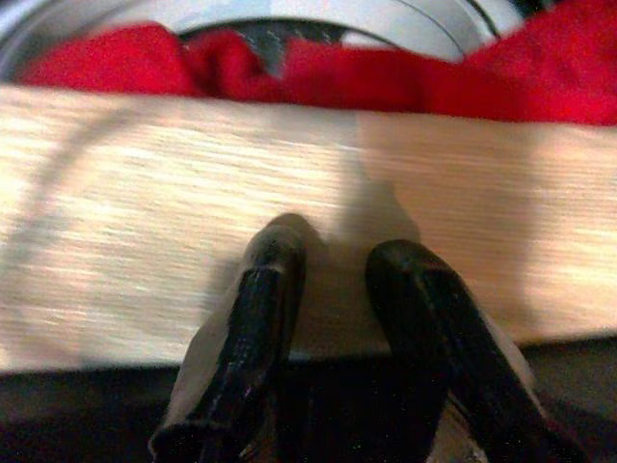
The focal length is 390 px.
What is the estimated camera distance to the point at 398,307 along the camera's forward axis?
7.9 centimetres

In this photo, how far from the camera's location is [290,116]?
0.110 m

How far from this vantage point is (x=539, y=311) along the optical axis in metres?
0.103

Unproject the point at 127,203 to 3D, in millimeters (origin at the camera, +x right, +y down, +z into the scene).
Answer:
(-47, -6, 101)

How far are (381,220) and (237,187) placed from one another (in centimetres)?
4.0

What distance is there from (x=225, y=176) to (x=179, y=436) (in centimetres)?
6.8

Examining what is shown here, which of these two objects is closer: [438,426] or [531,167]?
[438,426]

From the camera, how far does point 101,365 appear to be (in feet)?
0.323

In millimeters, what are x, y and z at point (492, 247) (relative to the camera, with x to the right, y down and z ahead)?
(49, 5, 104)

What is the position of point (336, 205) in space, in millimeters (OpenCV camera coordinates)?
(8, -6, 107)

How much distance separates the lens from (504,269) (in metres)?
0.104

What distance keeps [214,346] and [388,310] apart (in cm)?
4.1

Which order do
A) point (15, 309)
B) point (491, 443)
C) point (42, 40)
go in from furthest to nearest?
point (42, 40), point (15, 309), point (491, 443)

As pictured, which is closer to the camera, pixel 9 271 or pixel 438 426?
pixel 438 426

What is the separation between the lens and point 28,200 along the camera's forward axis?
10.2 centimetres

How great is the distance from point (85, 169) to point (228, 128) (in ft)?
0.130

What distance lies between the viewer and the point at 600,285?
0.103 m

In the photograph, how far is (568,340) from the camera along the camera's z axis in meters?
0.101

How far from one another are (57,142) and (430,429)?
0.372 feet

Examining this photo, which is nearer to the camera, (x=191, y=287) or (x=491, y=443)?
(x=491, y=443)

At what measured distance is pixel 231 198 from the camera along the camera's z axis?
0.347 feet

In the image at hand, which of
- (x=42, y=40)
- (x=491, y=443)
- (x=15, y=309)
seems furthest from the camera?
(x=42, y=40)

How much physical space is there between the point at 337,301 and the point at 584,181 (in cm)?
7.6
